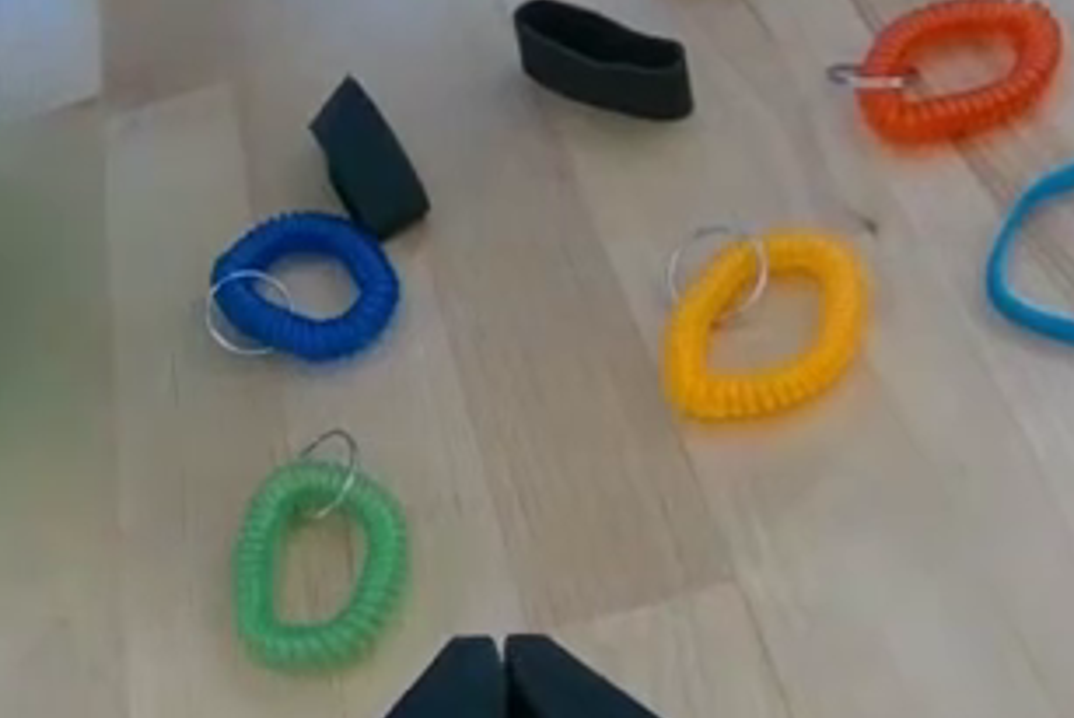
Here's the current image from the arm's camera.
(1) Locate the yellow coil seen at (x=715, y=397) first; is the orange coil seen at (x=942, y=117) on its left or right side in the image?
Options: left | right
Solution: right
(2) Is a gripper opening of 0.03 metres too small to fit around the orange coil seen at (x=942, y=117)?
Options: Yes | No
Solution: Yes
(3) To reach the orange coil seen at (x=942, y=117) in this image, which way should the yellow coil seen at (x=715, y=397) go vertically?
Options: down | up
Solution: up
